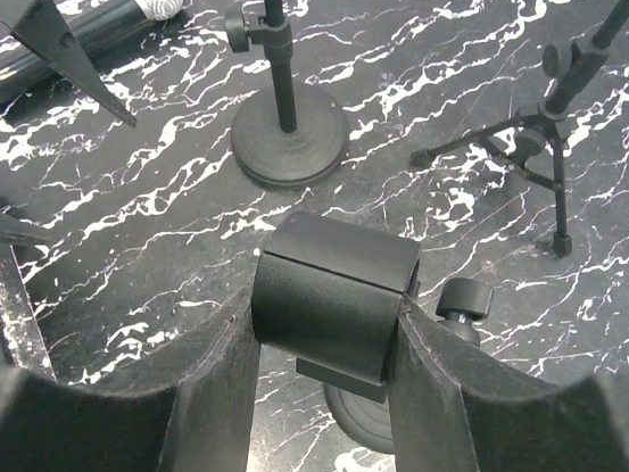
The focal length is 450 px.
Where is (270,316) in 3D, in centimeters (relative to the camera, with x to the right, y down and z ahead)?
(-1.3, 2.3, 12.9)

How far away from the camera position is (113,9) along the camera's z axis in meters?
0.467

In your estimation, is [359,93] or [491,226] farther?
[359,93]

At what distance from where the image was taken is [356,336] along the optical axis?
123 mm

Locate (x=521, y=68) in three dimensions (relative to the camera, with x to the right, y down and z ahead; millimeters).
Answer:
(216, -175, 456)

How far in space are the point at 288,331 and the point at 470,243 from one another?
0.303 m

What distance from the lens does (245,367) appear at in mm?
115

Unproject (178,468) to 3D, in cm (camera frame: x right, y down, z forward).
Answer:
(-2.0, 3.4, 6.6)

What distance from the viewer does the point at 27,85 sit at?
46.9 cm

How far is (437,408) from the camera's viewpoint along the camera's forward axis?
7.7 centimetres

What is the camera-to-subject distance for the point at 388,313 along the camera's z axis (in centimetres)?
12.0

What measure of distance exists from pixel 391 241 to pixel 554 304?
0.302 metres

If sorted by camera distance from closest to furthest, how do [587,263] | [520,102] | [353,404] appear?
[353,404], [587,263], [520,102]

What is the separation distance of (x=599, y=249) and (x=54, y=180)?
20.27 inches

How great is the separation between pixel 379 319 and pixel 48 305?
0.375 m

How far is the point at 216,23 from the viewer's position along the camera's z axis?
49.8cm

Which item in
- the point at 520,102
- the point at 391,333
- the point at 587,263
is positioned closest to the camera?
the point at 391,333

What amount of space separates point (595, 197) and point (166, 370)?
1.430ft

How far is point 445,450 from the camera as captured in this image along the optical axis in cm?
7.2

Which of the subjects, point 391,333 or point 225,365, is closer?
point 225,365

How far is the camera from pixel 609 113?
432mm

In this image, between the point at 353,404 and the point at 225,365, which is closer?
the point at 225,365

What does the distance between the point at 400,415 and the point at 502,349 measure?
28.4cm
